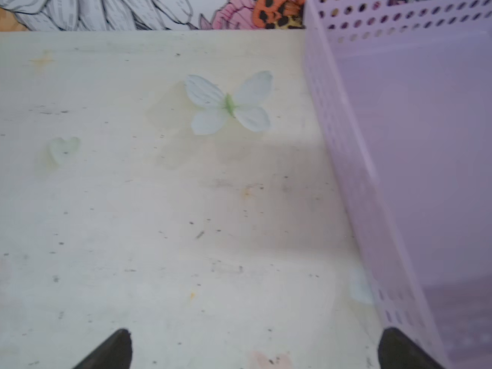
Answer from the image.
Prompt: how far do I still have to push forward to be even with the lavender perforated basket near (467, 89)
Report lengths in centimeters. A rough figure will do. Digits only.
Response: 24

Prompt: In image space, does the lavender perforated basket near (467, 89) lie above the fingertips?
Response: yes

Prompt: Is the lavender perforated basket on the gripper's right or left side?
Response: right

